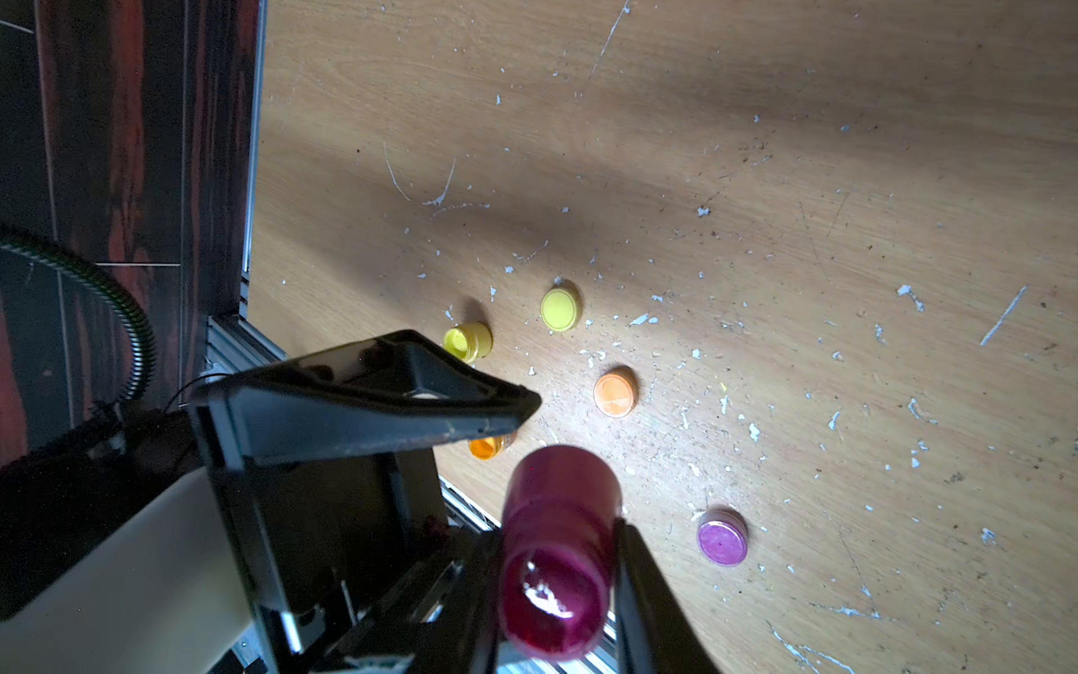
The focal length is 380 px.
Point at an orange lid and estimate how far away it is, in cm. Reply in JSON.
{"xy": [615, 387], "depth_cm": 28.9}
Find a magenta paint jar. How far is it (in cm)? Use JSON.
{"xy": [570, 619], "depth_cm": 7.8}
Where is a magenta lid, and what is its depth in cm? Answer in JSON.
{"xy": [720, 534], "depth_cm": 26.4}
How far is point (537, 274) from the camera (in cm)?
31.8
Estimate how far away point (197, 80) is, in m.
0.49
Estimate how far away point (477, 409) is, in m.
0.12
